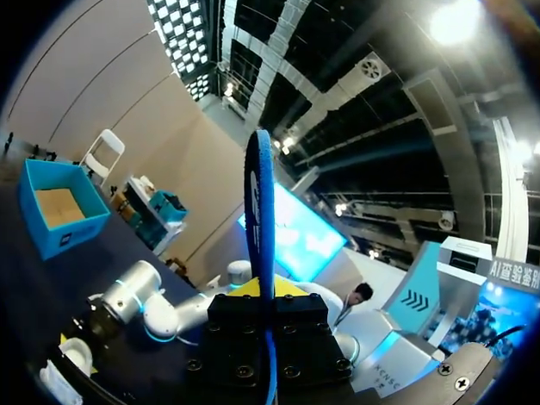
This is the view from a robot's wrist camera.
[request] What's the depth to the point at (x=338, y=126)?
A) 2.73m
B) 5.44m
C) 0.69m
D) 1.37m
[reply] B
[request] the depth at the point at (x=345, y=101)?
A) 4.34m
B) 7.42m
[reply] A
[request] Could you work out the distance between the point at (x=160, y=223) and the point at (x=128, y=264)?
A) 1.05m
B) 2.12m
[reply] A
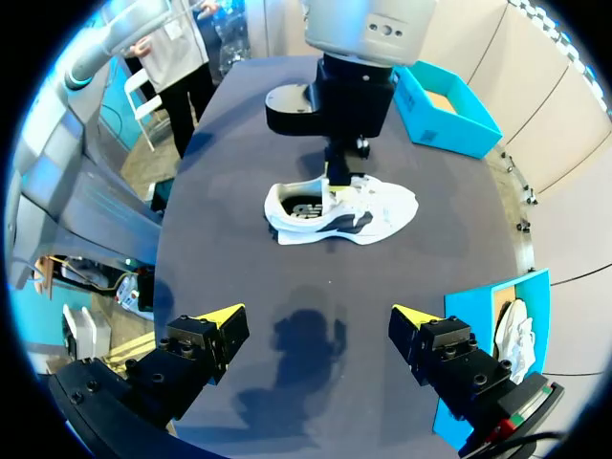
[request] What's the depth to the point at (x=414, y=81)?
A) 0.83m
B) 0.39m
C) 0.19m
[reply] B
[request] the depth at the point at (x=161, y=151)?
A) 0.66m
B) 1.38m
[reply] B
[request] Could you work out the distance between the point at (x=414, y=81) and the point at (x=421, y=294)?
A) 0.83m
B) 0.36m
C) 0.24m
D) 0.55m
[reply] D
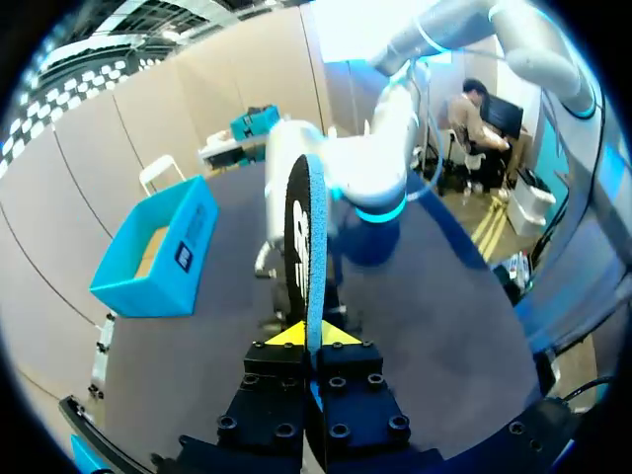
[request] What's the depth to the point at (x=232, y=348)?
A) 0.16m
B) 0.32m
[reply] B
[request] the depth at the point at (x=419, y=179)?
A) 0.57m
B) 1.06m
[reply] A
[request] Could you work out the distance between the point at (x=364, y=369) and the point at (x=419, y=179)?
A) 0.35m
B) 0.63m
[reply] B
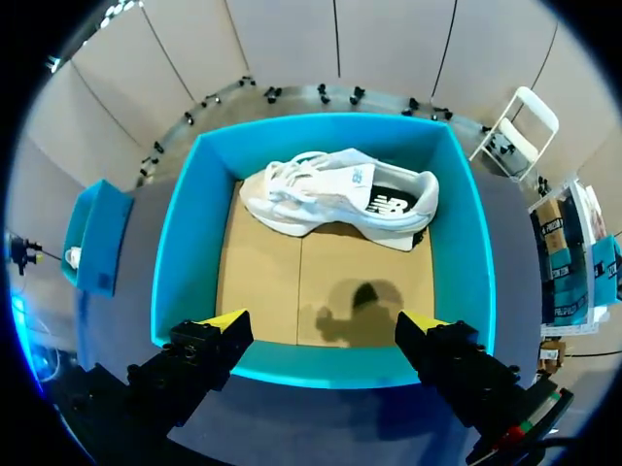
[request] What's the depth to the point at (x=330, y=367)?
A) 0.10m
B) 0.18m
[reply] B
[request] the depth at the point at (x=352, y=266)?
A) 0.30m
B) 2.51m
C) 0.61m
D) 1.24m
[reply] A
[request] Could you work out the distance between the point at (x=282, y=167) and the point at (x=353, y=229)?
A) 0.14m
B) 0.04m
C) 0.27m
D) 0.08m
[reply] A
